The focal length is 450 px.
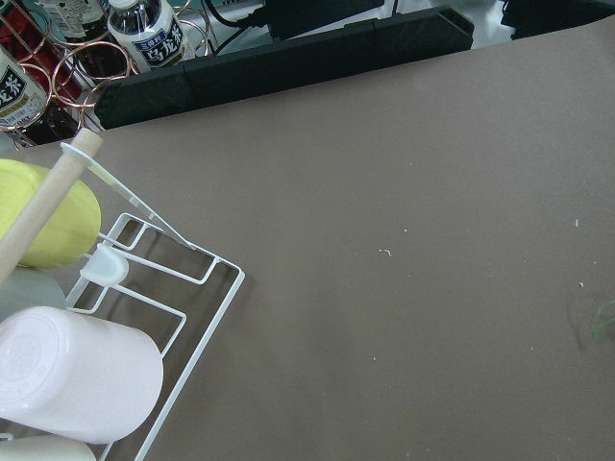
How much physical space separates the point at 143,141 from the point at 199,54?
158mm

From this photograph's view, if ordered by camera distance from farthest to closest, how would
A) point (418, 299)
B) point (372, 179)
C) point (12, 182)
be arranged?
point (372, 179)
point (418, 299)
point (12, 182)

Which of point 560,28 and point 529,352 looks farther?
point 560,28

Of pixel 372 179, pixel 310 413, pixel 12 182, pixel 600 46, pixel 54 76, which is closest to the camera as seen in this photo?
pixel 12 182

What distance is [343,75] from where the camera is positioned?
458mm

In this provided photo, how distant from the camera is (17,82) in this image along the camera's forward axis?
0.429 metres

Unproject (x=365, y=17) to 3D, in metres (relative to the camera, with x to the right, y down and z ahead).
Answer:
(0.078, -0.293, 0.608)

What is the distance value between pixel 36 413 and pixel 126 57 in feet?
1.222

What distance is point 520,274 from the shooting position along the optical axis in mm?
375

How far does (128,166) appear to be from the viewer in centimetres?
44.5

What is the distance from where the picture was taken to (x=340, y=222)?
15.94 inches

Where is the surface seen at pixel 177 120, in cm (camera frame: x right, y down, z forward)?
(-13.4, -11.6, 45.9)

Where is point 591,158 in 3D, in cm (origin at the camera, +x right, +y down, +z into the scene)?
(25.8, -6.7, 40.5)

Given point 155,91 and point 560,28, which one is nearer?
point 155,91

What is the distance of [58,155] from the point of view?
454mm

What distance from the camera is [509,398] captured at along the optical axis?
343 mm

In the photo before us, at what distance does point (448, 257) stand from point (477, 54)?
221mm

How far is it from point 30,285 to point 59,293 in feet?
0.093

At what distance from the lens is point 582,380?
343 mm

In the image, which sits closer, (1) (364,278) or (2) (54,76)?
(1) (364,278)

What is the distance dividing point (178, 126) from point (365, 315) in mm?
267

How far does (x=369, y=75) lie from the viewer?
458 mm

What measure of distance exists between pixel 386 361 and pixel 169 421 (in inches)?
7.12
